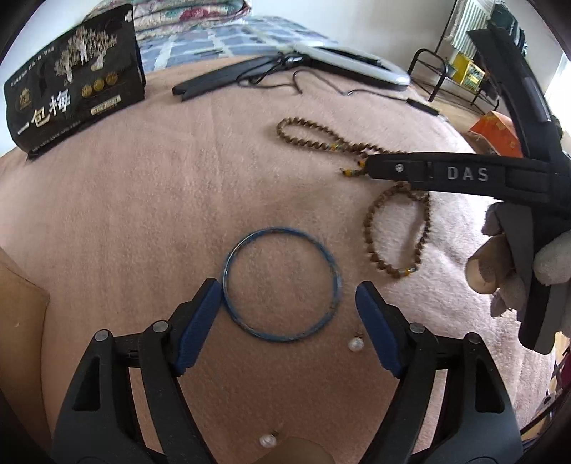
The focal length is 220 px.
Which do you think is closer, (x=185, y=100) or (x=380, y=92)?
(x=185, y=100)

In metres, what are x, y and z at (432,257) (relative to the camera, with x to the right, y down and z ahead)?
(0.115, 0.025, 0.144)

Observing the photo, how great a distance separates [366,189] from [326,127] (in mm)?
79

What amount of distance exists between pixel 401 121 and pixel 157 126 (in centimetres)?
30.3

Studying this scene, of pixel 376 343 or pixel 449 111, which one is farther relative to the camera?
pixel 449 111

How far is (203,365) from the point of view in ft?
0.309

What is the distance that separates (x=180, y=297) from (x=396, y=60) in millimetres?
2172

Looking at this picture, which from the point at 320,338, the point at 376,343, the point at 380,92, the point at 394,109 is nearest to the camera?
the point at 376,343

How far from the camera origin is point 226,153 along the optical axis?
17.2 centimetres

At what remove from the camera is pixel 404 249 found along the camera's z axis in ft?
0.475

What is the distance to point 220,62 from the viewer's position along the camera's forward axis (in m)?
0.278

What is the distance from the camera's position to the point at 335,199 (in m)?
0.160

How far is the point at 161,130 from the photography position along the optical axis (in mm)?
182

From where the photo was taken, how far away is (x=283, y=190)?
0.519 ft

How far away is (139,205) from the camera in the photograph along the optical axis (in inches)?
5.41

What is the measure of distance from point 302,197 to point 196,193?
0.253ft

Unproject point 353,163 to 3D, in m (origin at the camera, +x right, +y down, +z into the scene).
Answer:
(0.060, -0.055, 0.184)
